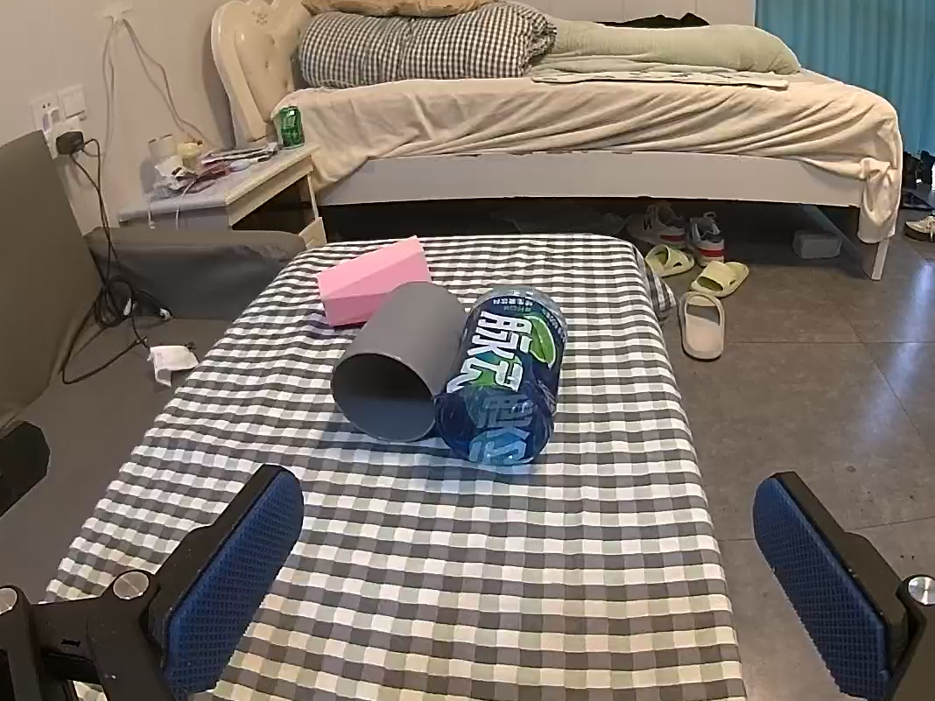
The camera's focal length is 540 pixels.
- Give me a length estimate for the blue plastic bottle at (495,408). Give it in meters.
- approx. 0.115 meters
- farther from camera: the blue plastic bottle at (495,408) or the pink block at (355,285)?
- the pink block
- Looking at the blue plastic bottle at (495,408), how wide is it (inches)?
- approx. 2.3 inches
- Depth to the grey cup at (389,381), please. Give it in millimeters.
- approx. 364 millimeters
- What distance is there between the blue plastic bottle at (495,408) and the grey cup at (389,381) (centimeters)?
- approx. 10.9 centimeters
